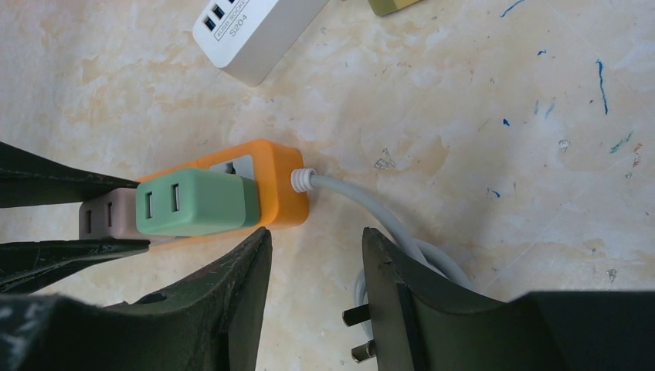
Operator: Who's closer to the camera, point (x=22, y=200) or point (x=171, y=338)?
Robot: point (x=171, y=338)
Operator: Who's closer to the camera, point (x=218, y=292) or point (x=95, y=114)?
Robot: point (x=218, y=292)
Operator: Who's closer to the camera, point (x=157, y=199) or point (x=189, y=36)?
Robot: point (x=157, y=199)
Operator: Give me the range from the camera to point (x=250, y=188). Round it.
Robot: ~17 centimeters
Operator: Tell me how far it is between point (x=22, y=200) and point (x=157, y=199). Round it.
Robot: ~7 centimeters
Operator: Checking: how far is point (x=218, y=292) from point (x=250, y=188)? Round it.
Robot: ~9 centimeters
